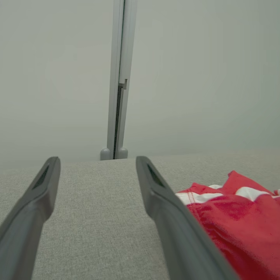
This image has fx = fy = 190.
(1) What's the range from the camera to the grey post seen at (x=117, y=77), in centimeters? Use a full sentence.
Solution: The grey post seen at (x=117, y=77) appears at a camera distance of 67.5 cm.
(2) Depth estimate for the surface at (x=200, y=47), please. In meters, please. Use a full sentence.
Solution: From where the picture was taken, the surface at (x=200, y=47) is about 0.740 m away.
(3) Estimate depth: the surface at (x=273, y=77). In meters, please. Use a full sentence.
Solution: The surface at (x=273, y=77) has a depth from the camera of 0.919 m.
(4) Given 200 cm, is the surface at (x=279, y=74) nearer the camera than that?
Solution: yes
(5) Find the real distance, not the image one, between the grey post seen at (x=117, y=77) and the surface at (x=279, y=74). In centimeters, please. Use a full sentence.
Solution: The grey post seen at (x=117, y=77) and the surface at (x=279, y=74) sit about 71.7 cm from each other.
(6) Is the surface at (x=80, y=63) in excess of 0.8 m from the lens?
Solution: no
